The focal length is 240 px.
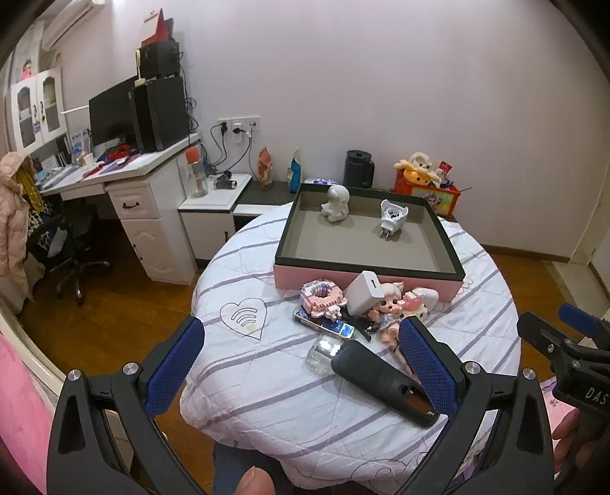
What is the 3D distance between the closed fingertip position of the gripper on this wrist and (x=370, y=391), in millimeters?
157

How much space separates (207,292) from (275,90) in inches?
44.36

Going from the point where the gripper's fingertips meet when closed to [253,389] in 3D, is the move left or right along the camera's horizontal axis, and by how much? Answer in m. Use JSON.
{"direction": "left", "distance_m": 0.051}

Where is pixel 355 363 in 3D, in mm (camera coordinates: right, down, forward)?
(60, 120, 223)

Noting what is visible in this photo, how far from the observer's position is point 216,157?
4.179ft

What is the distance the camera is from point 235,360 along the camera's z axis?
0.835ft

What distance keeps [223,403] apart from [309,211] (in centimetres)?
39.8

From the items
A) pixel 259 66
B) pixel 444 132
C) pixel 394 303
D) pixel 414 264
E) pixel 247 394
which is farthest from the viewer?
pixel 444 132

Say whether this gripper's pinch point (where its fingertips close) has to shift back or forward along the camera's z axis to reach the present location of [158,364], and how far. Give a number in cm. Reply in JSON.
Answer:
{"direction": "back", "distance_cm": 6.3}

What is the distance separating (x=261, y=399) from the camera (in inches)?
8.60

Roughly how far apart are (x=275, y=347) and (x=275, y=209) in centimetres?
32.4

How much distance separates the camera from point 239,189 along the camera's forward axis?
1198mm

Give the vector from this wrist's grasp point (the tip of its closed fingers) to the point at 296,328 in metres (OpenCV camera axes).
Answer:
(-0.003, 0.065, 0.161)

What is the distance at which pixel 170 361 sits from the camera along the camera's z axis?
73 millimetres

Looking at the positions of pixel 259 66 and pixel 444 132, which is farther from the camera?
pixel 444 132

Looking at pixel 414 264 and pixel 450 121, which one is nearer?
pixel 414 264

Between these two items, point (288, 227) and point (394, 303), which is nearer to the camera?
point (394, 303)

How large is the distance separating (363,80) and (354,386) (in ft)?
4.150

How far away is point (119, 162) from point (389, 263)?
125.0 cm

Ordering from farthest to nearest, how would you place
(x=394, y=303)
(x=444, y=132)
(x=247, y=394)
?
1. (x=444, y=132)
2. (x=394, y=303)
3. (x=247, y=394)

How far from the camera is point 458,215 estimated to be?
1346 millimetres

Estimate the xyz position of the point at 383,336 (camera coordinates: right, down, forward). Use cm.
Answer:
(10.8, 11.0, 27.4)

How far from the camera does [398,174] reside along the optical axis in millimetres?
1178

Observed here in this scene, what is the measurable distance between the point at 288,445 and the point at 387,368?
0.136 metres

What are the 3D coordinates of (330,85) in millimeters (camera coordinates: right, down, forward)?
(159, -836, 975)

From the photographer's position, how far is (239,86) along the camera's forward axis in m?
1.003

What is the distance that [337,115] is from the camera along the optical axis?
1075 millimetres
